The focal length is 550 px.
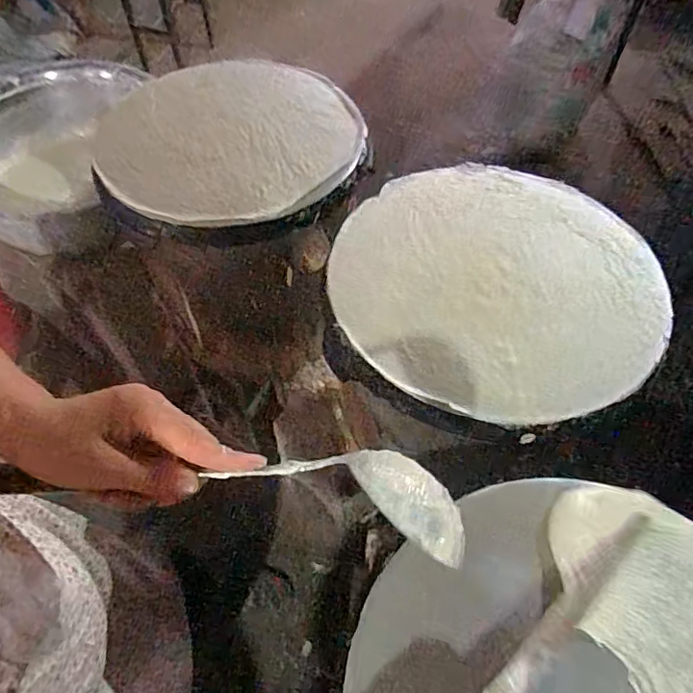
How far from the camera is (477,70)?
2382 mm

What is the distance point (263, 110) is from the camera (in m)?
0.860

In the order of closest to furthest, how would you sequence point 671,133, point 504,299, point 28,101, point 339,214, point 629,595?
point 629,595
point 504,299
point 339,214
point 28,101
point 671,133

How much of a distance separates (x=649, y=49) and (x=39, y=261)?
199.5 cm

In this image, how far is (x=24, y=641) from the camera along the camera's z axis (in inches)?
14.49

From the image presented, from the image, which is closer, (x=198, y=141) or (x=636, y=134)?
(x=198, y=141)

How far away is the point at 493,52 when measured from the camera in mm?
2296

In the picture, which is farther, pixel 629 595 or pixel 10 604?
pixel 629 595

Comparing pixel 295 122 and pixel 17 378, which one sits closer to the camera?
pixel 17 378

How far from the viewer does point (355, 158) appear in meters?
0.802

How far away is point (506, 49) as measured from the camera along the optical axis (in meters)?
2.230

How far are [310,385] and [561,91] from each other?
1.804 meters

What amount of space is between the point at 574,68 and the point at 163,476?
7.433 ft

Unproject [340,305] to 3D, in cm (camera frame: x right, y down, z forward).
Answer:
(-0.8, -4.4, 62.7)

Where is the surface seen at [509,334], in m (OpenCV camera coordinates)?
(0.175, -0.011, 0.605)

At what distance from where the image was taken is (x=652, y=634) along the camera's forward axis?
1.422 feet

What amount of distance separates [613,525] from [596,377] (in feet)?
0.529

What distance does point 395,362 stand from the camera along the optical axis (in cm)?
59.2

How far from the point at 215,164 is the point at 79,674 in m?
0.619

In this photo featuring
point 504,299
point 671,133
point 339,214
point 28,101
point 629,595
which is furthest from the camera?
point 671,133

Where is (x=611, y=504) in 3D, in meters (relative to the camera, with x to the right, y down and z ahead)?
(0.236, 0.142, 0.492)

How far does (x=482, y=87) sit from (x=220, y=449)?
8.012ft

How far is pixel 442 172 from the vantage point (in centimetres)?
77.0
